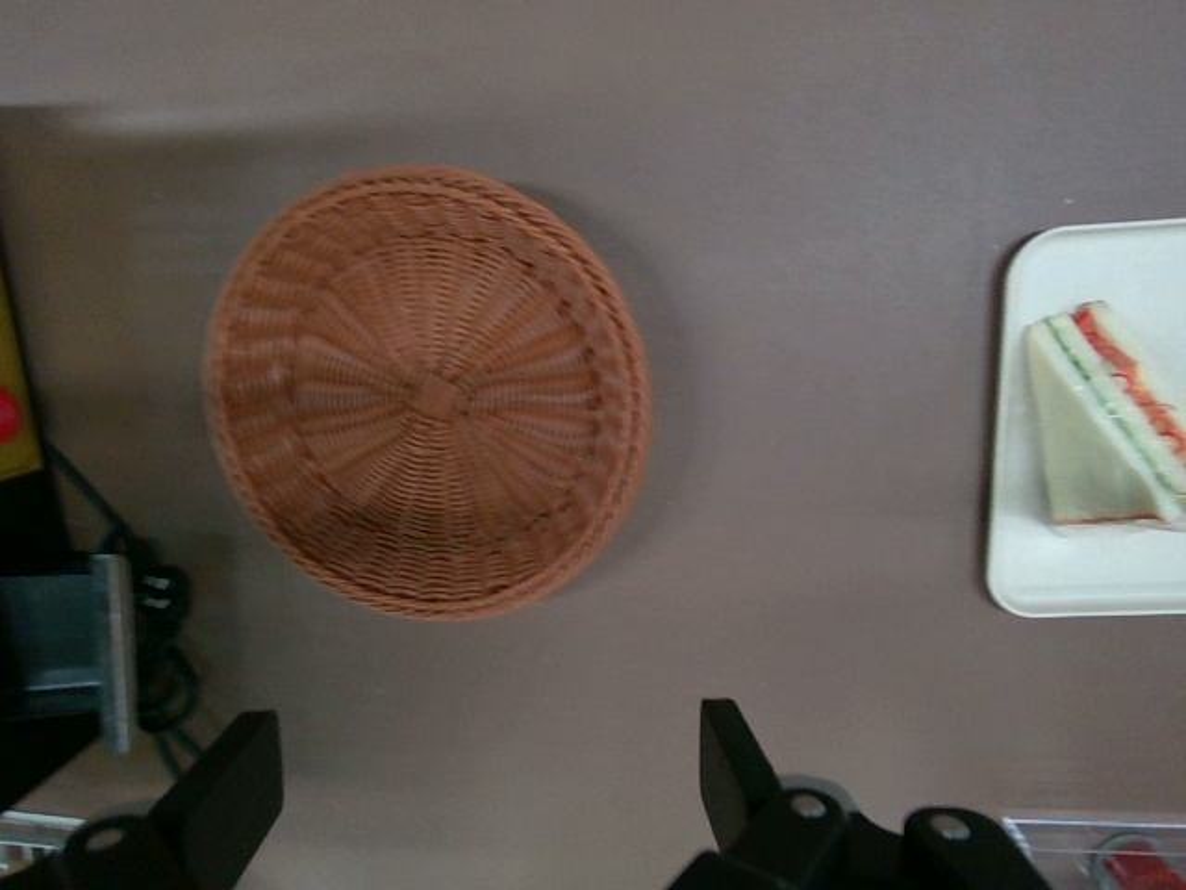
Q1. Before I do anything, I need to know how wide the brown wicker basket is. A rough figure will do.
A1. 29 cm

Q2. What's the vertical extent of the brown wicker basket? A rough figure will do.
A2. 6 cm

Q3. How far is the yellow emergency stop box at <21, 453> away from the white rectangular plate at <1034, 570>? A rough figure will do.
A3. 73 cm

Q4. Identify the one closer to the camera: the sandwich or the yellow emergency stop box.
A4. the sandwich

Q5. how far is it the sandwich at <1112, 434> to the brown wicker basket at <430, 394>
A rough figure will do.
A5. 44 cm

